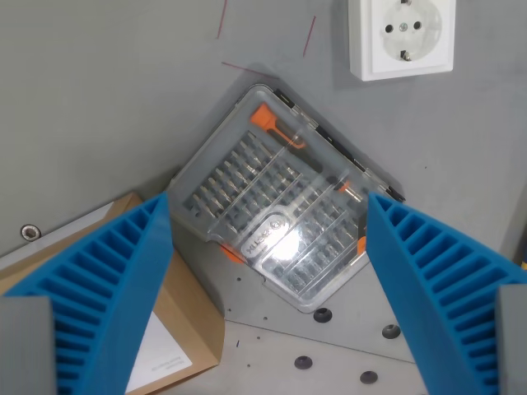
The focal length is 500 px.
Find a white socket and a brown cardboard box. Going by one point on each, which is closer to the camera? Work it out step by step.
White socket: pixel (399, 39), depth ~ 34.2 cm
Brown cardboard box: pixel (185, 310), depth ~ 40.8 cm
Comparison: 34.2 < 40.8
Answer: white socket
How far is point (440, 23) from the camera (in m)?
0.323
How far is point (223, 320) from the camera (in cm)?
47.2
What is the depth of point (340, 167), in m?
0.399
